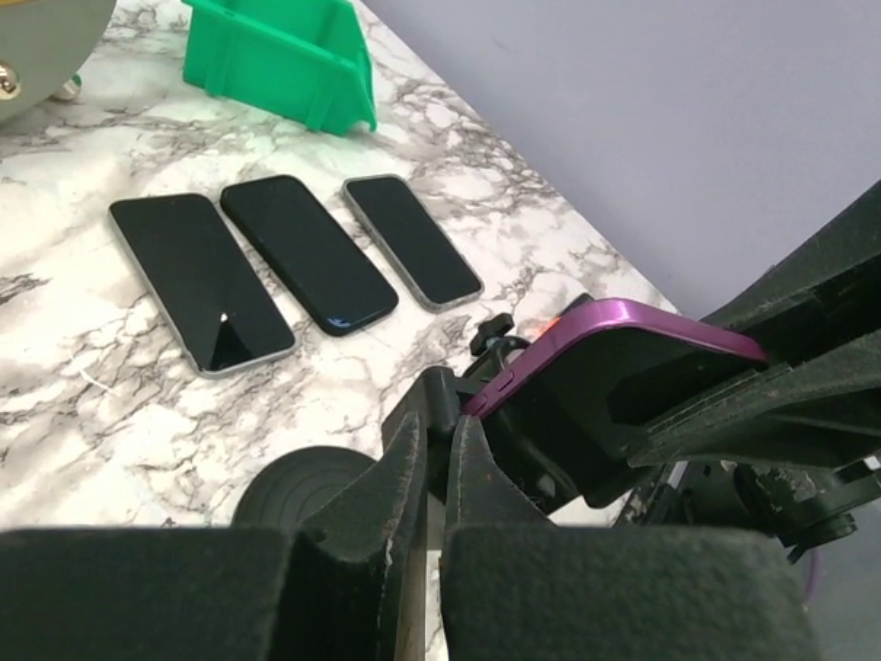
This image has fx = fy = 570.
### If a person has spotted the purple-edged phone @ column 619, row 360, is looking rightward in the picture the right advice for finding the glossy dark phone @ column 441, row 280?
no

### Shove the glossy dark phone @ column 441, row 280 toward the purple-edged phone @ column 619, row 360: does it go left or right in this picture?
right

